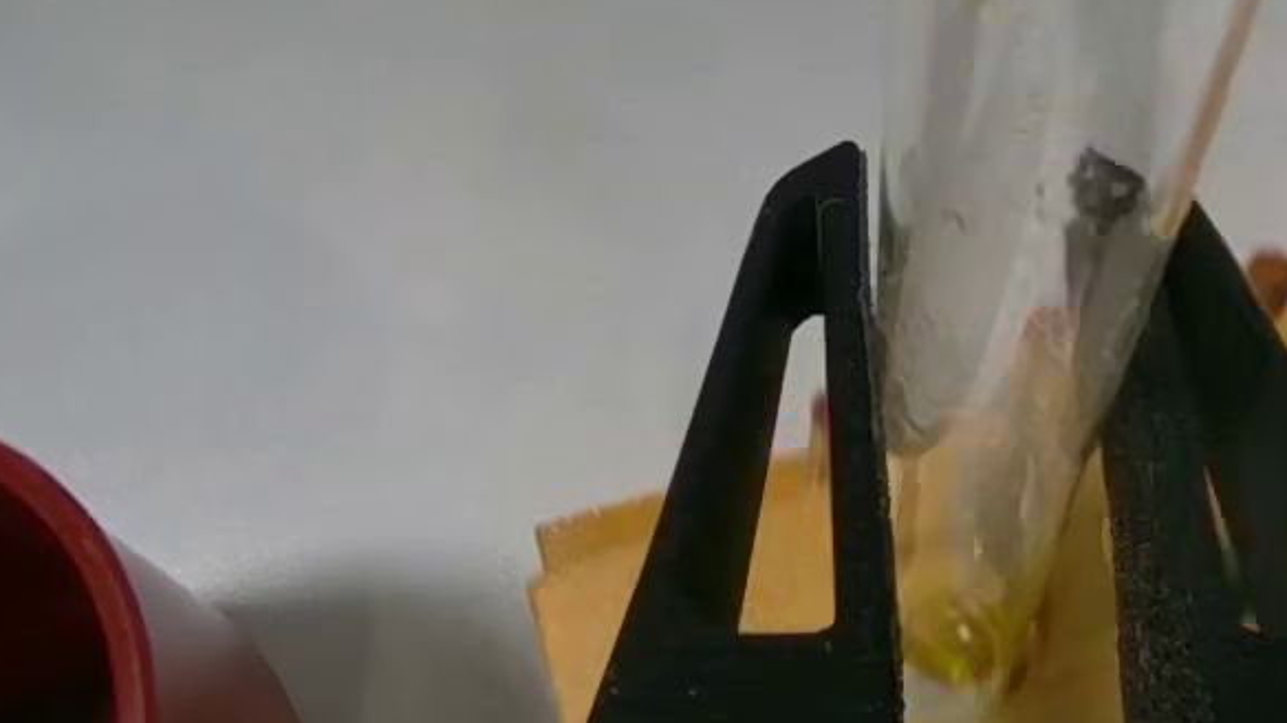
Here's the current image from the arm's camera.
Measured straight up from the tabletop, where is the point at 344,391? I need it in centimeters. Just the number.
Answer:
0.0
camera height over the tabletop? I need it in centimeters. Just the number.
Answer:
24.4
